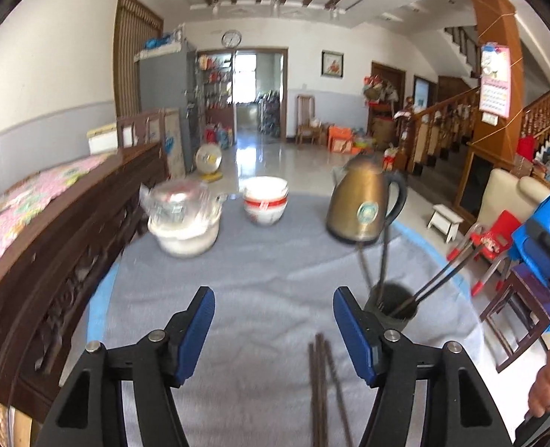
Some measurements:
Prompt: More than 20 inches between the camera and pixel (318, 397)? True or false?
Response: false

Prompt: From where this photo was taken, how far away is pixel (282, 379)? A rough figure will do.
Response: 11 inches

Prompt: distance pixel (282, 379) and pixel (202, 322)
A rough figure will do.
Response: 11 inches

Prompt: I want to know how far pixel (130, 393) is from the camera. A rough figure will do.
Response: 9 inches

